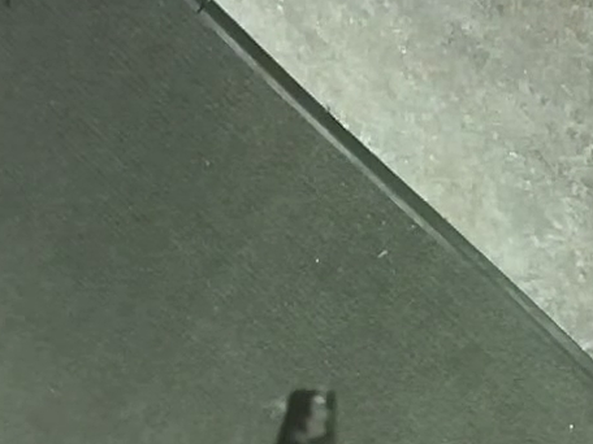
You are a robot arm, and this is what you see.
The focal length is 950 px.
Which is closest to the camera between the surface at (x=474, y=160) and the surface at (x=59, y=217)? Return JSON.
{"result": "surface at (x=474, y=160)"}
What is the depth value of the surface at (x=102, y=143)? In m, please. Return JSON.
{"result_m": 1.84}
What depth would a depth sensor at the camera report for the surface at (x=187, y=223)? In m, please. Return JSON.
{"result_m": 1.78}
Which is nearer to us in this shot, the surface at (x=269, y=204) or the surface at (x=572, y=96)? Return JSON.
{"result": "surface at (x=572, y=96)"}
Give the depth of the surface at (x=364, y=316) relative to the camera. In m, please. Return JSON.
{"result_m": 1.65}
